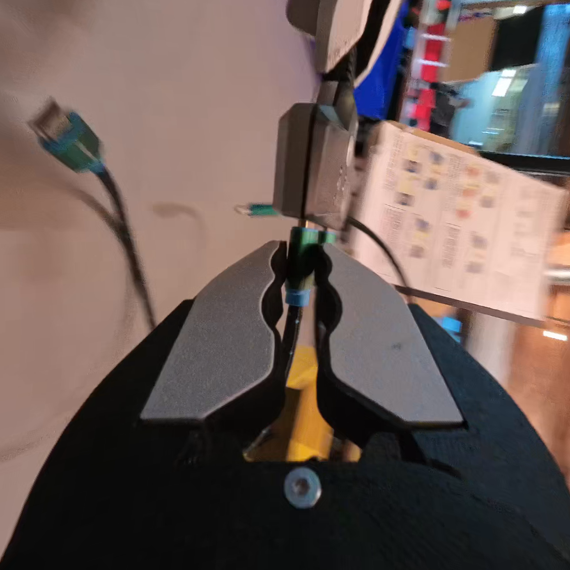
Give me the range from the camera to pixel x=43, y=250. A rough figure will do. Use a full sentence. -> Pixel x=43, y=250 sits 0.20 m from the camera.
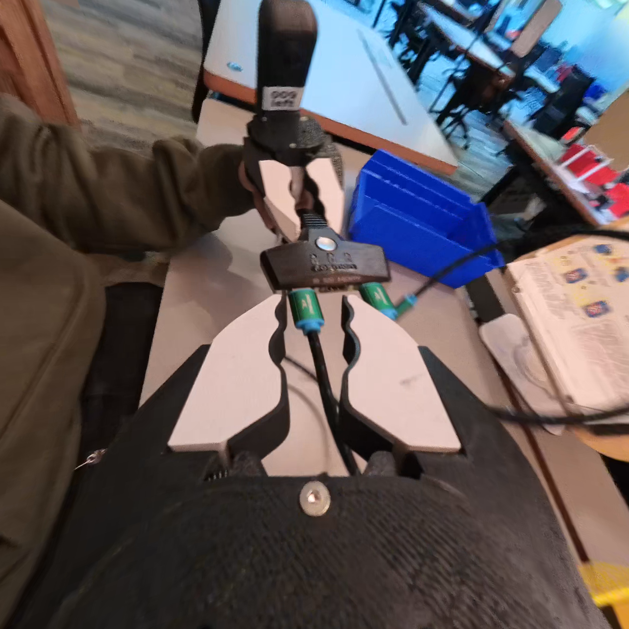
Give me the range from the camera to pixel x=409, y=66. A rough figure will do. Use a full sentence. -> Pixel x=409, y=66 sits 3.51 m from the camera.
